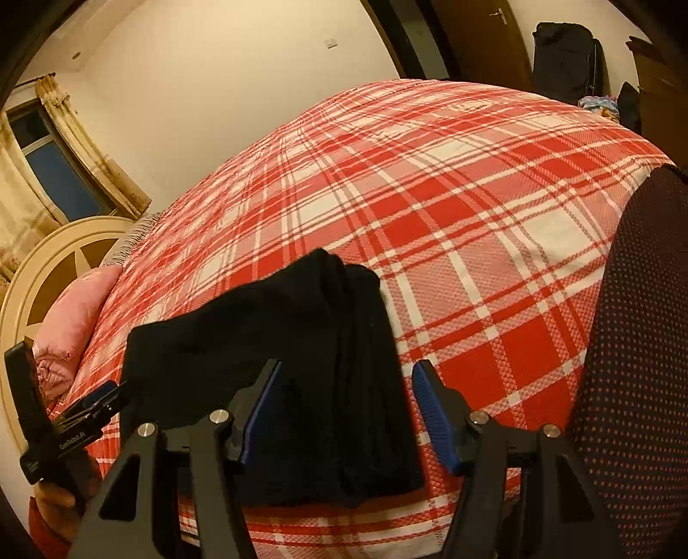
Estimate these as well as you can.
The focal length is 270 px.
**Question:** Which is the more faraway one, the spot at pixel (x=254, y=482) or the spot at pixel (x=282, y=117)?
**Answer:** the spot at pixel (x=282, y=117)

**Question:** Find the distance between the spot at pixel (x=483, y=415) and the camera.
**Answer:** about 72 mm

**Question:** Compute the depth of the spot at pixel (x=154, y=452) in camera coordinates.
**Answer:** about 52 mm

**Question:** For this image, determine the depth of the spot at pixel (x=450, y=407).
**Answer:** about 80 mm

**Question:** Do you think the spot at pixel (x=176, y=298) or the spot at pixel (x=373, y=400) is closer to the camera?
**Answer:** the spot at pixel (x=373, y=400)

